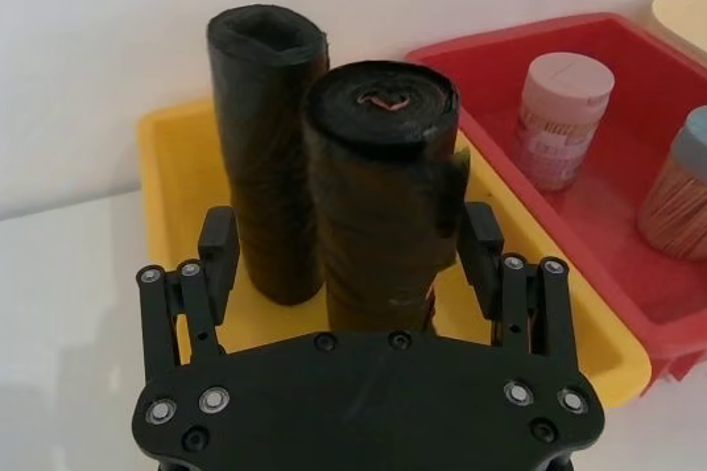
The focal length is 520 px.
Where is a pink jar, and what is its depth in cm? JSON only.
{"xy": [567, 86], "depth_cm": 31.9}
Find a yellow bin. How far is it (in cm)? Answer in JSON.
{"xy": [184, 181], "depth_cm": 33.5}
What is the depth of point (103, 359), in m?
0.271
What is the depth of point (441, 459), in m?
0.093
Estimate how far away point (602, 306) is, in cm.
21.5
